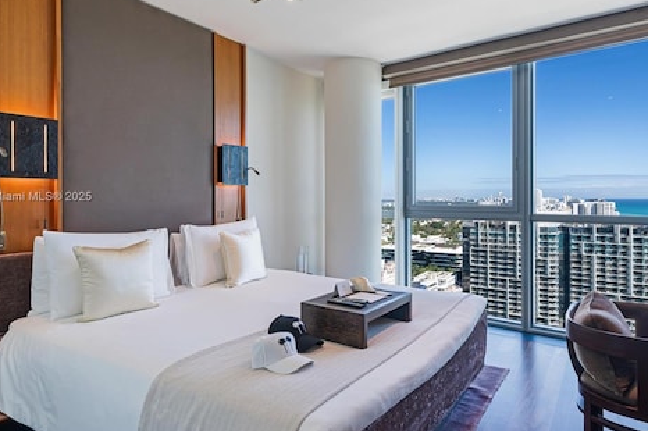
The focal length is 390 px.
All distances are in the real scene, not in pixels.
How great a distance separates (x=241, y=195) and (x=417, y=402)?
8.79 ft

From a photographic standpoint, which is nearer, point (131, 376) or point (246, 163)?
point (131, 376)

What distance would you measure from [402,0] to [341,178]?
1776 millimetres

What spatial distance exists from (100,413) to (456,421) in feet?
5.90

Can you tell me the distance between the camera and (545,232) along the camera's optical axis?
3.57 metres

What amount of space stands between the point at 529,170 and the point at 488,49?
120 cm

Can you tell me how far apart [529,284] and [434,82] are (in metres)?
2.27

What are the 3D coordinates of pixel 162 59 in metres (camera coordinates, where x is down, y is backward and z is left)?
(-1.25, -3.19, 1.27)

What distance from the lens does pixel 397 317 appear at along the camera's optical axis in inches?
88.1

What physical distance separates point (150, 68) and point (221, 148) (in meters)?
0.83

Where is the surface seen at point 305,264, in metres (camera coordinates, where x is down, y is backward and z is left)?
(0.52, -4.30, 0.18)

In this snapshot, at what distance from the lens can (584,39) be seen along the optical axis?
297 centimetres

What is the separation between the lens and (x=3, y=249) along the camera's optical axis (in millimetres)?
2455

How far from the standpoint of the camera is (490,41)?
347 cm

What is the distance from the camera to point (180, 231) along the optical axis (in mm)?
3291

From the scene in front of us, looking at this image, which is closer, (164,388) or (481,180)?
(164,388)

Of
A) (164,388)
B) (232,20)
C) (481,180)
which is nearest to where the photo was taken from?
(164,388)

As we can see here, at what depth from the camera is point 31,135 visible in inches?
97.0

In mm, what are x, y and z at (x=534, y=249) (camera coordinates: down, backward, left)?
(324, -3629, -2037)

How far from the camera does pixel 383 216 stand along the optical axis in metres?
4.58

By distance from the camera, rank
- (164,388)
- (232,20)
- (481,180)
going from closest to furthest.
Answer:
(164,388)
(232,20)
(481,180)

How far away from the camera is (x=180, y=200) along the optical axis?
3.36m

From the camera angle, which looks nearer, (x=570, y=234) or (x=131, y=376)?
(x=131, y=376)
